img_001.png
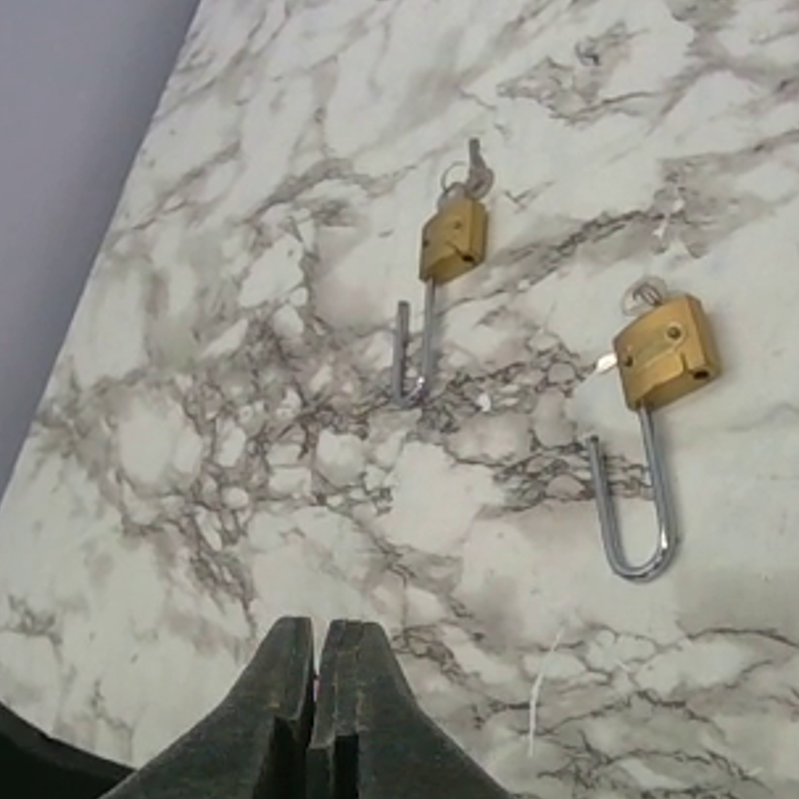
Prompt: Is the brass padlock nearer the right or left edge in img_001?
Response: right

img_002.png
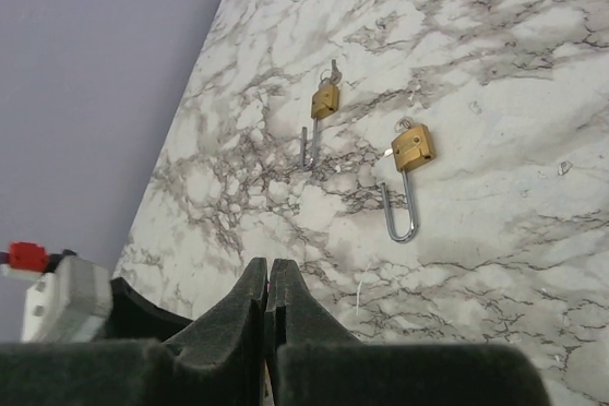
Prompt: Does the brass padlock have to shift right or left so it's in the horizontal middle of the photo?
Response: left

